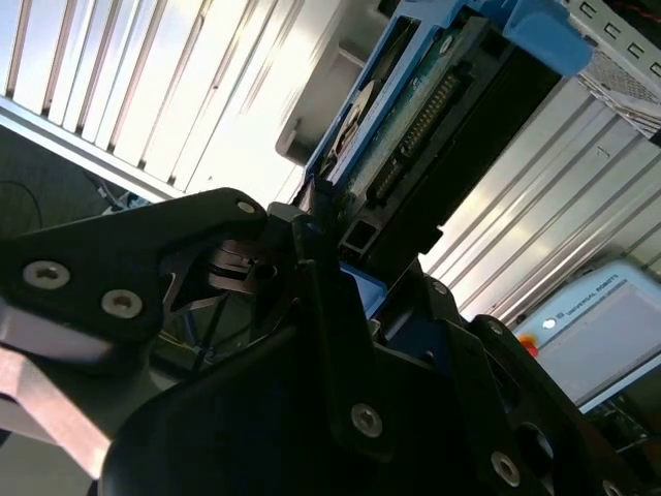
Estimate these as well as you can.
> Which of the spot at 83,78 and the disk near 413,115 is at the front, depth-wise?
The disk near 413,115 is nearer the lens.
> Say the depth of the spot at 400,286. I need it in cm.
Its depth is about 13.7 centimeters.
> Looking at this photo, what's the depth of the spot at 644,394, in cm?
The spot at 644,394 sits about 184.3 centimeters away.
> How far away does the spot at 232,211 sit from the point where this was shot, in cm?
It's about 10.8 centimeters away.
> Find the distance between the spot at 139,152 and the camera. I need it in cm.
Maybe 50.0 centimeters.
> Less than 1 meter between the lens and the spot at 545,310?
yes
